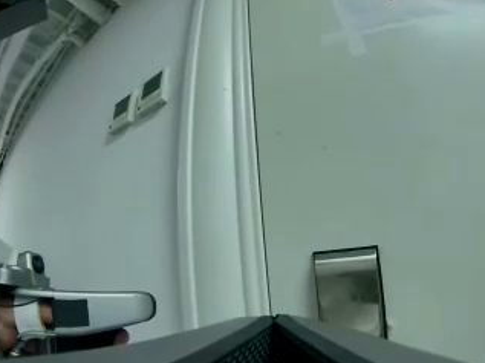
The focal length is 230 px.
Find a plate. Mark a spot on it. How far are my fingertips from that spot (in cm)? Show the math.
Where the fingertips would meet: pixel (259, 313), depth ≈ 10.7 cm
Plate: pixel (349, 288), depth ≈ 21.5 cm
Forward = object depth − fingertip depth = 21.5 − 10.7 = 10.8 cm
Right of the fingertips ≈ 8.2 cm
Down from the fingertips ≈ 3.0 cm
Distance = √(forward² + right² + down²) = √(10.8² + 8.2² + 3.0²) = 13.9 cm
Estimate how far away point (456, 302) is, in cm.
17.6
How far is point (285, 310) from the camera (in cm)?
24.6
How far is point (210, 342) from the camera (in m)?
0.077
